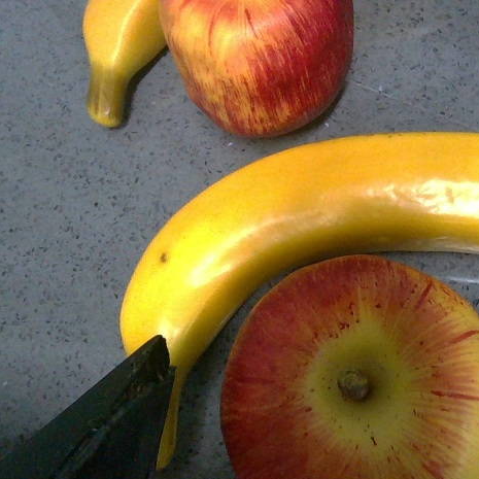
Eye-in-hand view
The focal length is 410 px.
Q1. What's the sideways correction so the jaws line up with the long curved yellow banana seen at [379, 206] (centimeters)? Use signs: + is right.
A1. 1.7

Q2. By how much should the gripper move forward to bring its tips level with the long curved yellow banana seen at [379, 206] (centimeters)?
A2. 3.8

